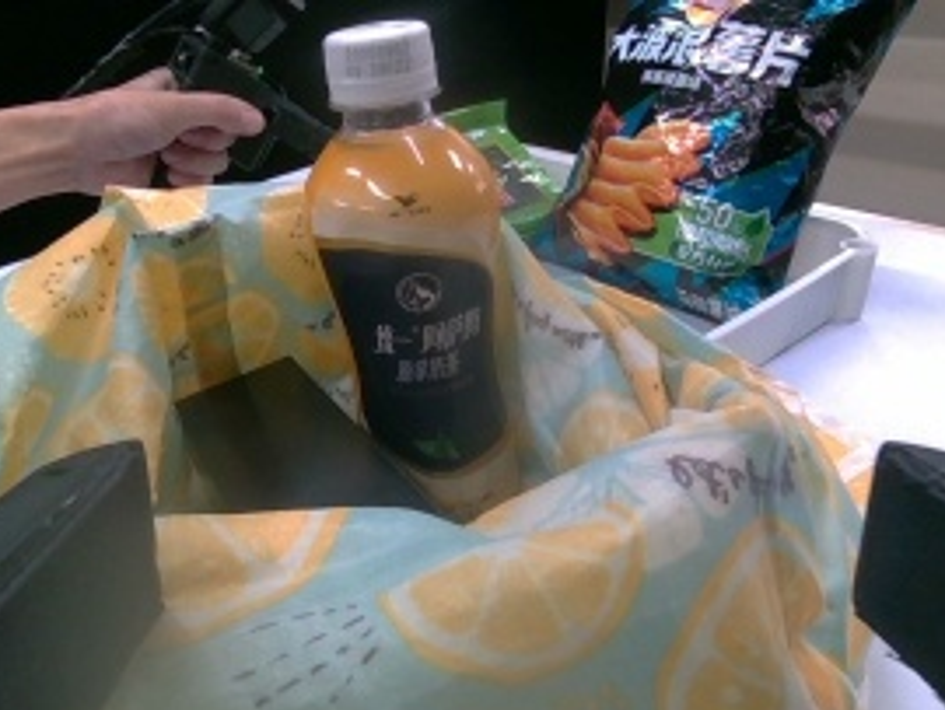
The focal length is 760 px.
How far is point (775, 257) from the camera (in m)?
0.354
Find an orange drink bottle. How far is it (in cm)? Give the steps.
Location: (404, 243)
Opposite edges: (325, 277), (506, 252)
Span in the image = sqrt((506 - 325)**2 + (277 - 252)**2) = 183 px
Real span ~ 5.6 cm
Depth = focal length * real span / span in the image = 760 * 5.6 / 183 = 23.3 cm
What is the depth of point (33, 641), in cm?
6.2
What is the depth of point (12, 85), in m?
1.097
